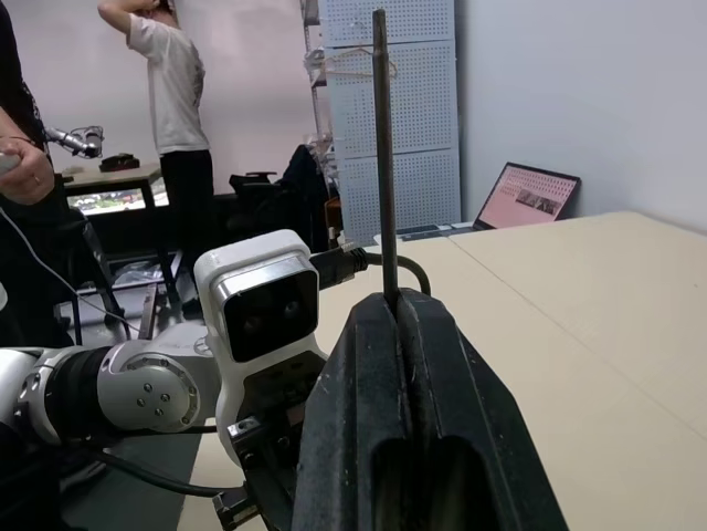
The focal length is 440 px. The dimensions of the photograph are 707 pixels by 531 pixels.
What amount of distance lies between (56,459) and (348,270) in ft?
0.814

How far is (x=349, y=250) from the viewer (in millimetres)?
209

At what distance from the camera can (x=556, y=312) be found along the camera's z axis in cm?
52.0

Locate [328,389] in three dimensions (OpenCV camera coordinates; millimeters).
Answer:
(-3, 19, 66)

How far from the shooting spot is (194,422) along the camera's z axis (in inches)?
10.64

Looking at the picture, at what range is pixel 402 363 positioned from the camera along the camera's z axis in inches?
2.77

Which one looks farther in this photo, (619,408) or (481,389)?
(619,408)

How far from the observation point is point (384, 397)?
63 millimetres

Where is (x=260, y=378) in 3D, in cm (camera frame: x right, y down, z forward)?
(-3.9, 5.0, 19.1)

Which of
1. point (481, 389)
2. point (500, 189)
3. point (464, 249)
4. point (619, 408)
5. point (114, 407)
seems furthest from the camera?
point (500, 189)

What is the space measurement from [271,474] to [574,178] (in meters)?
1.105

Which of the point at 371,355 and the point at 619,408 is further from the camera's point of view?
the point at 619,408

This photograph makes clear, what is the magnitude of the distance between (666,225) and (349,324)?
0.885 m

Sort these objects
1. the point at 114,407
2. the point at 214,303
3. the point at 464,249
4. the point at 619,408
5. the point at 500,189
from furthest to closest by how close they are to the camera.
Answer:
the point at 500,189
the point at 464,249
the point at 619,408
the point at 114,407
the point at 214,303

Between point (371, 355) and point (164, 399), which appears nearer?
point (371, 355)

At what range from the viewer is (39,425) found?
10.33 inches

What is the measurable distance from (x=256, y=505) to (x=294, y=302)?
0.279 feet

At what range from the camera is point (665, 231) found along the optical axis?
2.397 feet

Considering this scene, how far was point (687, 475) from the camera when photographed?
0.978 ft

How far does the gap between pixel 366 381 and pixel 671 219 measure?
0.957m

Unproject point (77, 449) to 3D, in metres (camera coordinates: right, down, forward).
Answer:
(-0.174, 0.119, 0.277)

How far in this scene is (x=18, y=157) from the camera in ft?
2.016

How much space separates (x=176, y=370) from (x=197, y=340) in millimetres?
23
